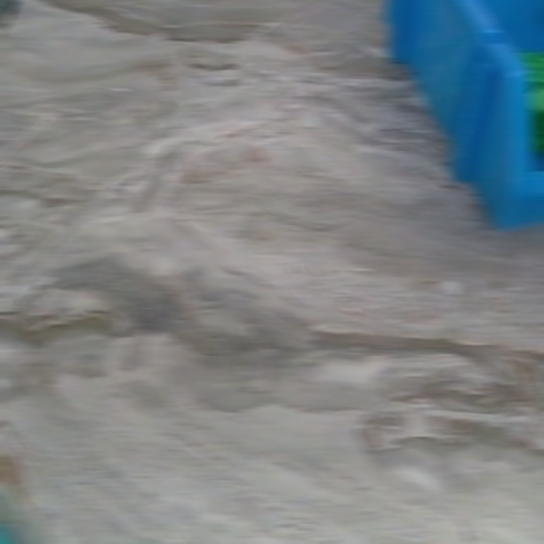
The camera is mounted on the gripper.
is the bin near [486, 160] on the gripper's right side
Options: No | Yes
Yes
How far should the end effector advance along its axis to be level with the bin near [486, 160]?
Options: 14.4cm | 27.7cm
27.7cm
